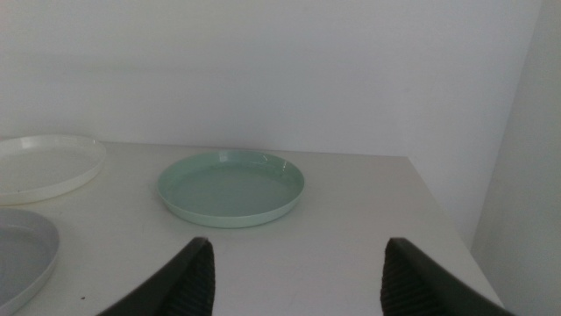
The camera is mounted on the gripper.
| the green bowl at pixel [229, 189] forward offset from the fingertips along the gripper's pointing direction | 38.1 cm |
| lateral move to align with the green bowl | Left by 7.4 cm |
